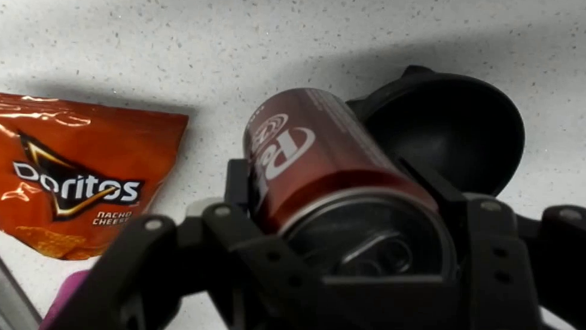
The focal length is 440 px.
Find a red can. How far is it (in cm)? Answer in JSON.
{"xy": [338, 203], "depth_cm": 11.4}
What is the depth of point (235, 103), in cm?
31.4
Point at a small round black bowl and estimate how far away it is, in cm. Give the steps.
Pixel: (441, 120)
Endpoints: (377, 90), (519, 158)
Span in pixels = sqrt((519 - 377)**2 + (158 - 90)**2) = 157 px
Real span ~ 10.1 cm
Depth = focal length * real span / span in pixels = 440 * 10.1 / 157 = 28.3 cm
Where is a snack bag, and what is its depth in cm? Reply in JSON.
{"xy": [80, 156], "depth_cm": 27.8}
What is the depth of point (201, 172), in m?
0.344
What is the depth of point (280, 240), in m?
0.103
